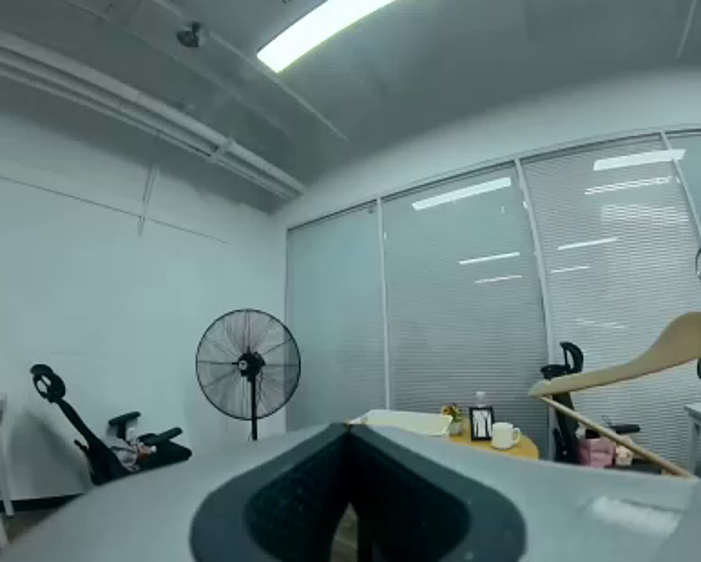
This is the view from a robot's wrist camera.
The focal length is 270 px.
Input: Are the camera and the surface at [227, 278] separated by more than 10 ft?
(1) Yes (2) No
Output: (2) No
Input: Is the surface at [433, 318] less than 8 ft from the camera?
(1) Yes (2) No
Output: (1) Yes
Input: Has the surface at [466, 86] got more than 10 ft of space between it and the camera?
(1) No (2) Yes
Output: (1) No
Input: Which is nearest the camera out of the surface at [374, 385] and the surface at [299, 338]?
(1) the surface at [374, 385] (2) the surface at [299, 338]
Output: (1) the surface at [374, 385]
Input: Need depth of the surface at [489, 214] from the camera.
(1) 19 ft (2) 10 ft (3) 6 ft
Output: (3) 6 ft
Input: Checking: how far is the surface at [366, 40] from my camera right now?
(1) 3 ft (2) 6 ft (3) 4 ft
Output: (2) 6 ft
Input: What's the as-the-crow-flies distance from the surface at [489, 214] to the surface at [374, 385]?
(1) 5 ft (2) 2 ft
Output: (1) 5 ft
